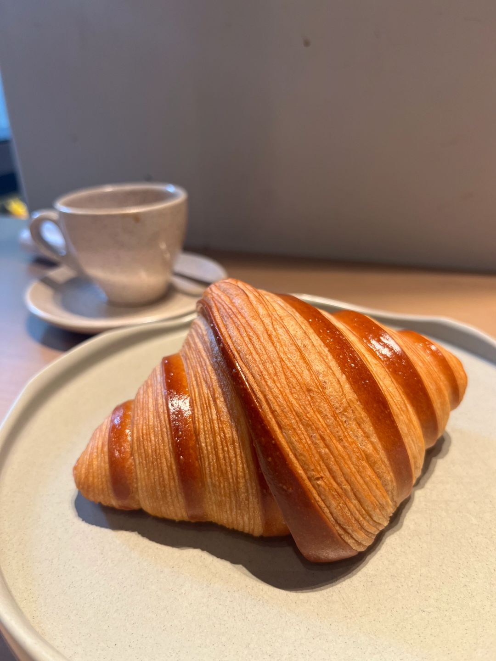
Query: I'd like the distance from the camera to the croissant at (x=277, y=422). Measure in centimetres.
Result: About 23.3 cm
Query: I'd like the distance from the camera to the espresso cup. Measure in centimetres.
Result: About 37.1 cm
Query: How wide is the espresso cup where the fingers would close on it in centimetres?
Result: About 7.5 cm
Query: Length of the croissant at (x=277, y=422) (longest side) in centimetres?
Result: About 15.7 cm
